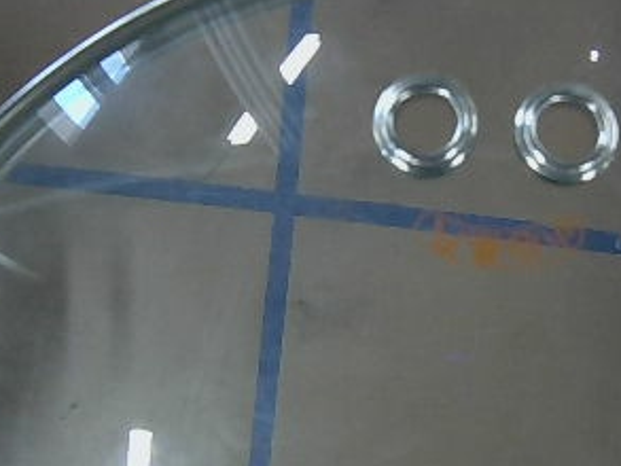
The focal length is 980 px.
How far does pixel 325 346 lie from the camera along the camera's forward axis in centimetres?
43.2

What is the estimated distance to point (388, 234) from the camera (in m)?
0.44

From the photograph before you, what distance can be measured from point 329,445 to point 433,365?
5.9 centimetres

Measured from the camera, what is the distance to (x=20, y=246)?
0.614 feet

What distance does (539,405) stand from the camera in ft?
1.45

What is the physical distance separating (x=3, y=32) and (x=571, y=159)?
1.085 ft

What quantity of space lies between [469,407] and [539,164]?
10.09 inches

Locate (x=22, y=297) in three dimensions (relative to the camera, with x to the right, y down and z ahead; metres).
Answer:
(-0.055, 0.013, 0.194)

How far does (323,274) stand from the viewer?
0.44 metres

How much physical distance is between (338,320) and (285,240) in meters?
0.05

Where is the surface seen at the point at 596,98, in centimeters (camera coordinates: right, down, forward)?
(5.6, -2.6, 19.0)

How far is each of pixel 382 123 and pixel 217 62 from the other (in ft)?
0.13

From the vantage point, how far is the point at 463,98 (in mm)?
199

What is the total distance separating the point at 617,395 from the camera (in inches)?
17.27

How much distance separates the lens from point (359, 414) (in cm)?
44.0

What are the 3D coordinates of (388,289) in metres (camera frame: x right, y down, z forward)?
(0.035, 0.025, 0.433)

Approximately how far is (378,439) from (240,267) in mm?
101

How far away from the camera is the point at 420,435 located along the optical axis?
0.44 meters
